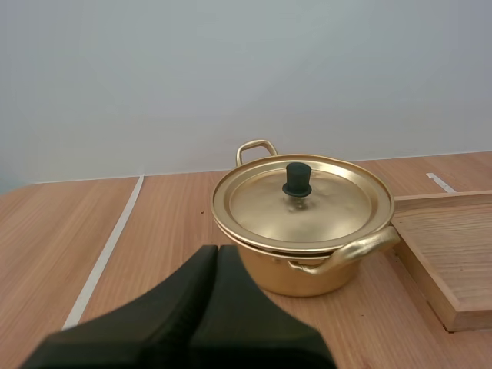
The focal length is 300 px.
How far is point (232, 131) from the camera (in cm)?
46.4
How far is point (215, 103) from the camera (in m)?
0.44
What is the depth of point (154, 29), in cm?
38.4
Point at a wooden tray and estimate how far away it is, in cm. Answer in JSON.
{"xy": [444, 228], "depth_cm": 32.9}
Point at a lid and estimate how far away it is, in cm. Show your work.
Location: (306, 204)
Opposite edges: (212, 203), (393, 203)
Size in the image = 393 − 212 = 181 px
Actual size ≈ 16.4 cm
Depth = focal length × actual size / size in the image = 300 × 16.4 / 181 = 27.2 cm
